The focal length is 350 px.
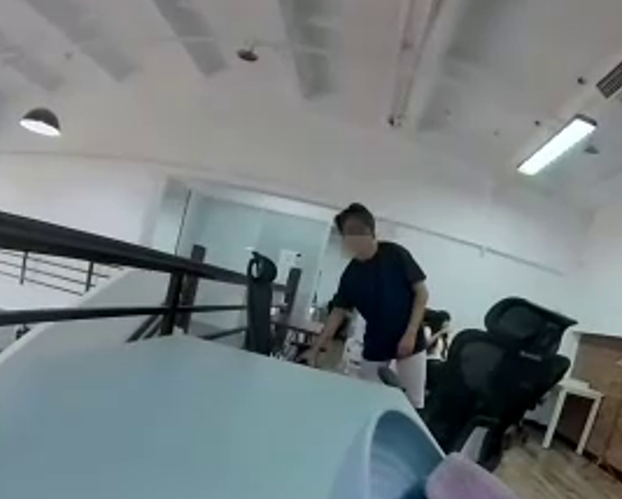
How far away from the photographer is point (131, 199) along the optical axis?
181.13 inches

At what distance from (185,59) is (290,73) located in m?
1.332

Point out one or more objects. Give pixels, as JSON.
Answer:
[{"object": "pale blue plate", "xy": [383, 486]}]

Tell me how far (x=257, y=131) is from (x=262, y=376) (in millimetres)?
4101

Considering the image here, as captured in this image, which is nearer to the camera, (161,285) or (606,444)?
(606,444)

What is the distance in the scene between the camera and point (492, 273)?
13.031 ft

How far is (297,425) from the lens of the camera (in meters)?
0.595

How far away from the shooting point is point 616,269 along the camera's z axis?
10.385 feet

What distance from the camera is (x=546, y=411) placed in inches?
127.65

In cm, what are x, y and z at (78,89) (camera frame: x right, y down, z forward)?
(-342.0, -252.6, 480.4)

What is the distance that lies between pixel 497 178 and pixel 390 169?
1352mm

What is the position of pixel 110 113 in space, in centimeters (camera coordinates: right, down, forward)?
(-278.3, -201.8, 471.6)

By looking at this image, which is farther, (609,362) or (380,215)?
(380,215)

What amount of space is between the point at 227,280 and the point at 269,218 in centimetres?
365.9

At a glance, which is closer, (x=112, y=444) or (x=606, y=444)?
(x=112, y=444)

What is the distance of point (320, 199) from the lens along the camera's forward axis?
4.303 meters

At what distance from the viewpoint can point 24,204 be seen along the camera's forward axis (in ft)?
15.553

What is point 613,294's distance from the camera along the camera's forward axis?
3.074m
